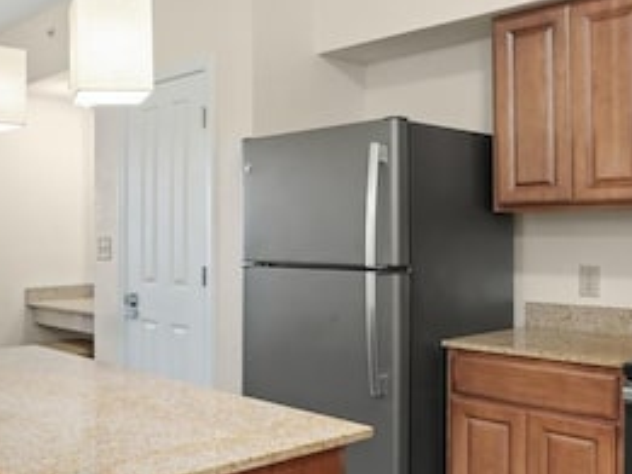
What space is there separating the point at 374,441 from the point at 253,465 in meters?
1.68

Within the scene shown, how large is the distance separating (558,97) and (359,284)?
0.99 meters

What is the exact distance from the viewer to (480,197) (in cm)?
338

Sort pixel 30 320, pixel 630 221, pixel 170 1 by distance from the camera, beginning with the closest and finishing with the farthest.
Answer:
pixel 630 221 < pixel 170 1 < pixel 30 320

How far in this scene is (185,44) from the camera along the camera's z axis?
12.5ft

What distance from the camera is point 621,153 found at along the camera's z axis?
9.80 ft

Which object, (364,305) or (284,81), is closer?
(364,305)

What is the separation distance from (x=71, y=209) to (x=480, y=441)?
147 inches

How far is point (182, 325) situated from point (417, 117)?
148 cm

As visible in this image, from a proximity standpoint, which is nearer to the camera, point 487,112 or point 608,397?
point 608,397

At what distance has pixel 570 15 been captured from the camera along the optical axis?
3097mm

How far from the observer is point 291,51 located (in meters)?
3.69

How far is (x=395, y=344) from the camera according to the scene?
295cm

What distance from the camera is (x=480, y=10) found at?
10.7 feet

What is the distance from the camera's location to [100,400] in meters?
1.84

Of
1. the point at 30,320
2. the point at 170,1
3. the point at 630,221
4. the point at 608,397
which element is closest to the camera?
the point at 608,397

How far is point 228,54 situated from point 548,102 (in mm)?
1347

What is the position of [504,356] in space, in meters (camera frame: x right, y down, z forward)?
(0.64, 0.42, 2.99)

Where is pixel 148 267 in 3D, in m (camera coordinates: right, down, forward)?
(-0.86, 0.16, 4.01)

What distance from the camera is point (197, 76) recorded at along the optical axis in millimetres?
3745

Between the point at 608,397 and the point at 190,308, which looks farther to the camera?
the point at 190,308

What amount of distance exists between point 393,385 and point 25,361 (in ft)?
4.30

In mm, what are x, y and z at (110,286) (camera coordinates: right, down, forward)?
(-1143, 276, 4279)
